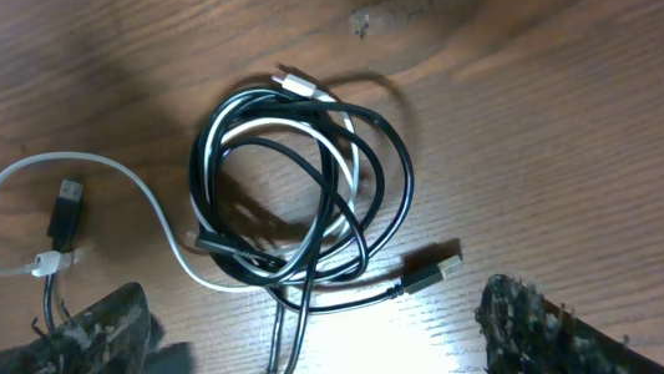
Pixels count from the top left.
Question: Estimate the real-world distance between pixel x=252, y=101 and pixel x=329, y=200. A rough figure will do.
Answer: Approx. 68 mm

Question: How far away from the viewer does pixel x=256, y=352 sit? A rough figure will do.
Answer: Approx. 253 mm

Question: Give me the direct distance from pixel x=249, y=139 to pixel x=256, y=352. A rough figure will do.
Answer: Approx. 134 mm

